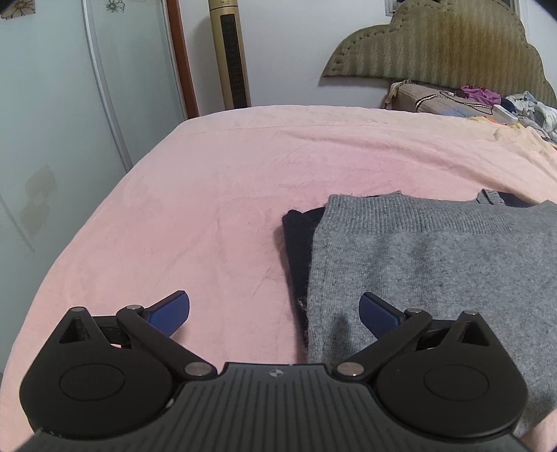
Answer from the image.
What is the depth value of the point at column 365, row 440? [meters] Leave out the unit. 0.036
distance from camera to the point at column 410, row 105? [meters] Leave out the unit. 1.009
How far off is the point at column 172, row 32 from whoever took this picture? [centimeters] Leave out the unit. 103.5
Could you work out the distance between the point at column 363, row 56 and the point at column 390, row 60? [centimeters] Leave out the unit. 16.1
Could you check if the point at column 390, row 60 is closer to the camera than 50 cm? no
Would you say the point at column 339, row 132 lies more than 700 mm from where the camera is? no
